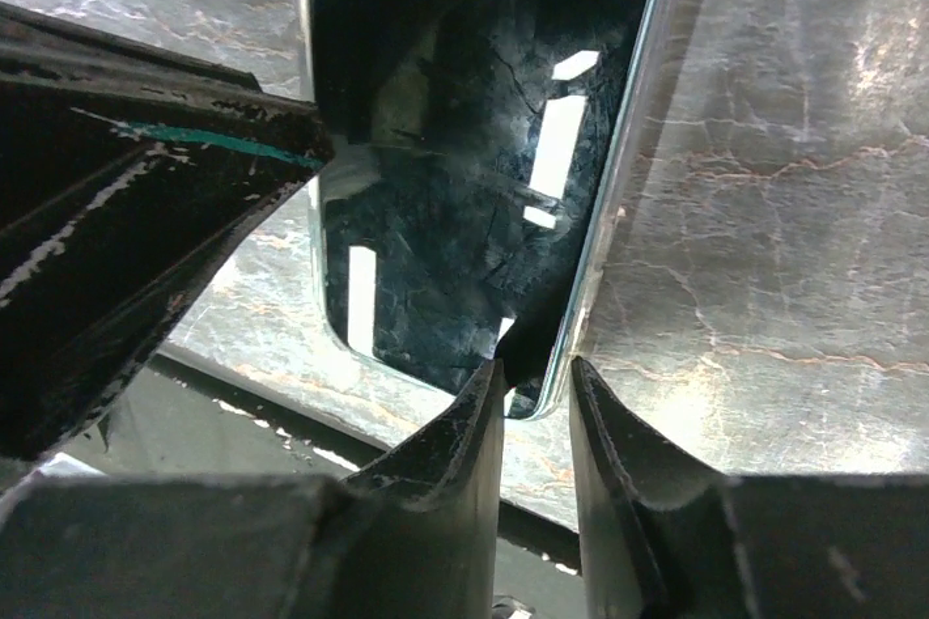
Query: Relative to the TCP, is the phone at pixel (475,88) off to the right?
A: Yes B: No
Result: B
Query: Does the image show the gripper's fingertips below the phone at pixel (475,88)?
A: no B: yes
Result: B
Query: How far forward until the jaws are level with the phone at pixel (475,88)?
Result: 3 cm
